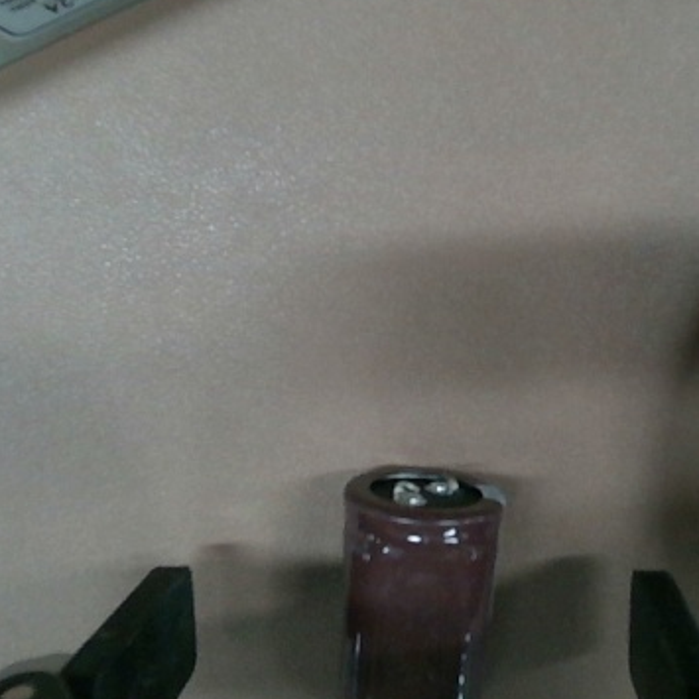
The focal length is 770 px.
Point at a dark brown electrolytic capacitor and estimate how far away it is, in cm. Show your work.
Position in the image: (420, 524)
Edge pixels: (348, 626), (483, 635)
Size in the image = sqrt((483 - 348)^2 + (635 - 626)^2) = 135 px
Physical size: about 2.4 cm
Depth = focal length * physical size / size in the image = 770 * 2.4 / 135 = 13.7 cm
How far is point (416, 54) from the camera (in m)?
0.15
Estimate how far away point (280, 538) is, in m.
0.16
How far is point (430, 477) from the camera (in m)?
0.15
